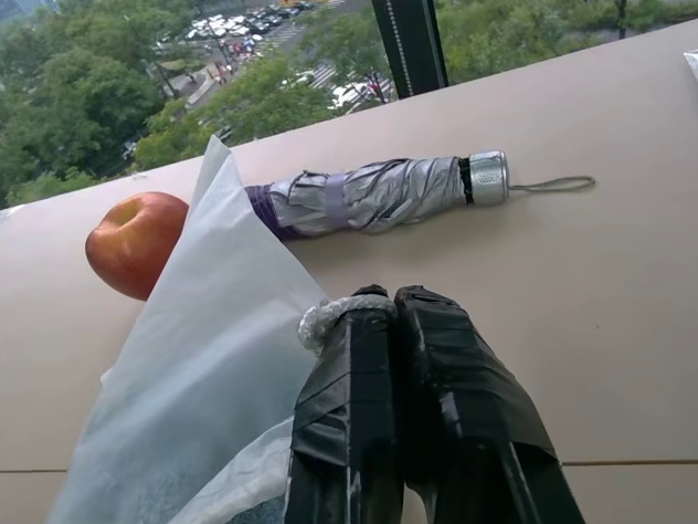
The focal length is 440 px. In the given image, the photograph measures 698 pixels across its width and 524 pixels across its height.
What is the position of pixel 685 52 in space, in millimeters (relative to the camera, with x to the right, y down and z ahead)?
(258, -161, 331)

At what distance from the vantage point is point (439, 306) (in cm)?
8.1

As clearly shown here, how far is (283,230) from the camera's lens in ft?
0.969

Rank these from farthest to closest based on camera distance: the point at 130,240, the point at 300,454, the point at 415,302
the point at 130,240 > the point at 415,302 > the point at 300,454

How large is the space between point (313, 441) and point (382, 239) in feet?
0.831

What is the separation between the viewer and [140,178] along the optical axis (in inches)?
22.72

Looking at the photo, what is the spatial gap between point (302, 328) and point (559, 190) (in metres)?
0.243

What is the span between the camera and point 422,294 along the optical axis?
0.088m

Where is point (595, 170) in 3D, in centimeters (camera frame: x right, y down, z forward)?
(15.9, -5.9, 27.8)

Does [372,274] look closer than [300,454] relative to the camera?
No

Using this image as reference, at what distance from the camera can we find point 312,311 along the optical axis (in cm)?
9.0

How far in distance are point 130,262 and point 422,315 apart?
25.9cm

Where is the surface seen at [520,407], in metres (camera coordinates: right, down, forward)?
(0.024, 0.021, 0.062)

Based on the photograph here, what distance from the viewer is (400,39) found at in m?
0.585

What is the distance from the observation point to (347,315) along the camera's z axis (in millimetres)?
84

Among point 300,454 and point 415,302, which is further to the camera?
point 415,302

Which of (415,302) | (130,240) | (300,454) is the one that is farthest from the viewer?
(130,240)

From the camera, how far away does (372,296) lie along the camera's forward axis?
8.9cm

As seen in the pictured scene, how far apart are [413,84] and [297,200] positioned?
432mm

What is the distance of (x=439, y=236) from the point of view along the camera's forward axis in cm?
29.2

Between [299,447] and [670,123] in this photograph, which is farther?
[670,123]

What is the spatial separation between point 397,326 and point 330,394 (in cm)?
2.5

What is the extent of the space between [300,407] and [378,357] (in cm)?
1.4
